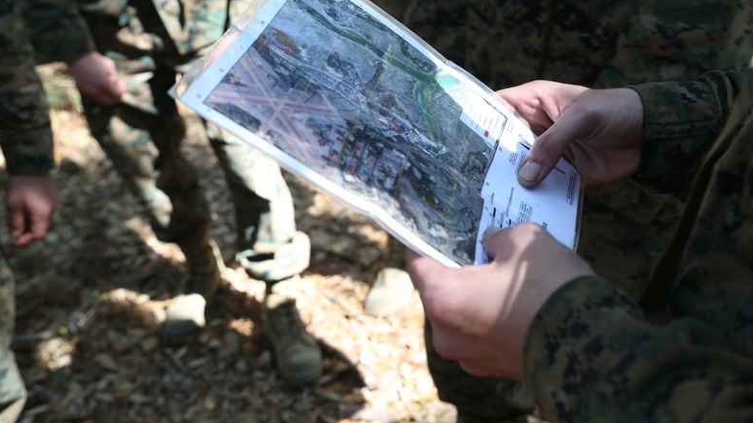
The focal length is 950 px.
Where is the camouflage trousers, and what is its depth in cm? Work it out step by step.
Location: (175, 174)
Opposite edges: (92, 22), (297, 270)
Span in pixels = sqrt((297 - 92)^2 + (270 - 22)^2) = 322 px
Physical span ≈ 77.0 cm
Distance from the camera = focal length * physical span / span in pixels = 950 * 77.0 / 322 = 227.2 cm
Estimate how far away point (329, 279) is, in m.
2.563
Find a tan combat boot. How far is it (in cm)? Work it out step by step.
Location: (291, 337)
Opposite edges: (275, 284), (305, 384)
Span in pixels = sqrt((305 - 275)^2 + (384 - 284)^2) = 104 px
Physical span ≈ 24.3 cm
Distance from the camera = focal length * physical span / span in pixels = 950 * 24.3 / 104 = 222.0 cm
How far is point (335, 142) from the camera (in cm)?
104.1
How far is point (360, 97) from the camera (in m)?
1.113
